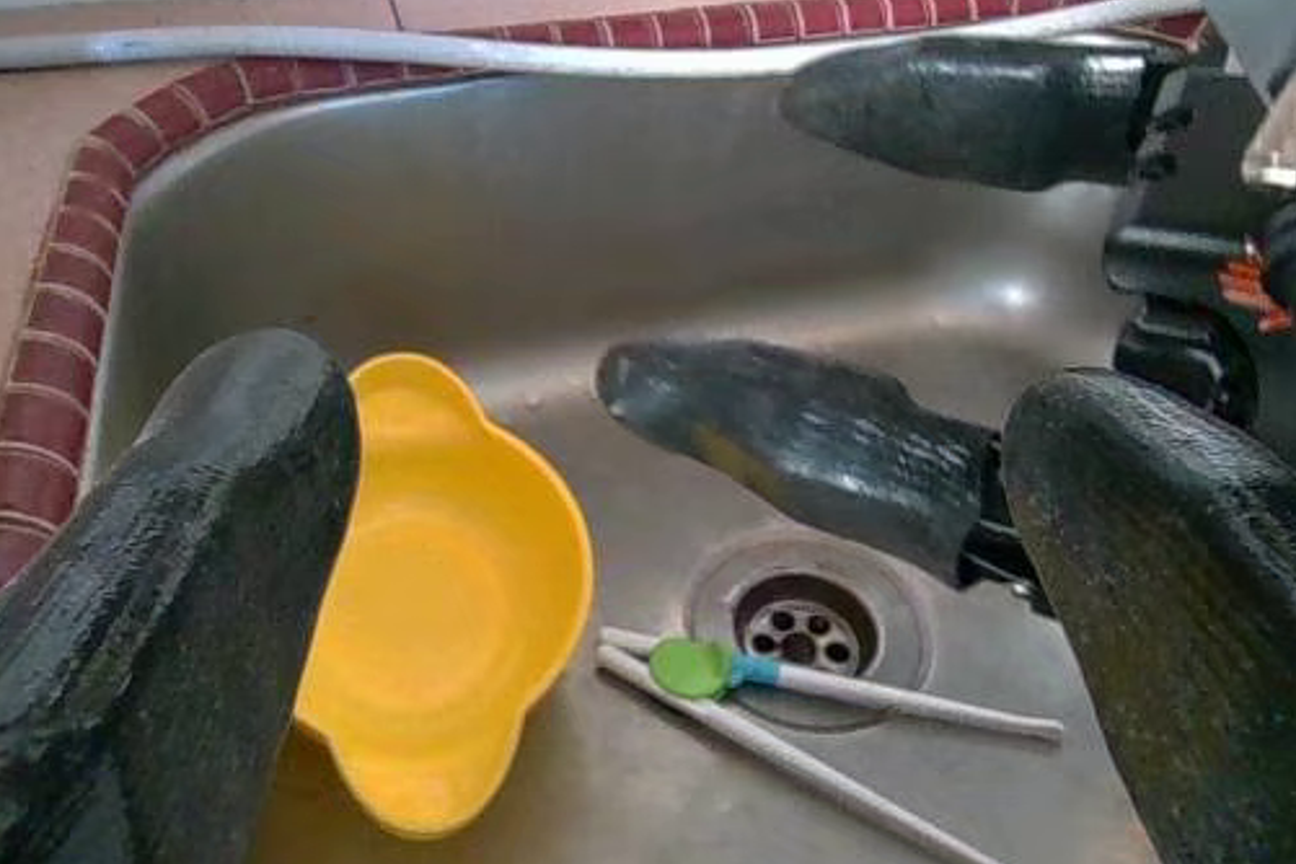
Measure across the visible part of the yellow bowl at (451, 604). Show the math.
True span ~ 13.0 cm
Edges: (412, 839), (485, 408)
Apparent span = sqrt((485 - 412)**2 + (839 - 408)**2) = 437 px
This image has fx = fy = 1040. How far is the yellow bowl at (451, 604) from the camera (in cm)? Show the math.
Distance = focal length * true span / apparent span = 1040 * 13.0 / 437 = 30.9 cm
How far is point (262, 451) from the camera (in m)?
0.076
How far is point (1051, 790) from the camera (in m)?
0.332
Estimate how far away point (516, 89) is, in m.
0.377
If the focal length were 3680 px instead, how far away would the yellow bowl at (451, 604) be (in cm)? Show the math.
Distance = focal length * true span / apparent span = 3680 * 13.0 / 437 = 109.5 cm
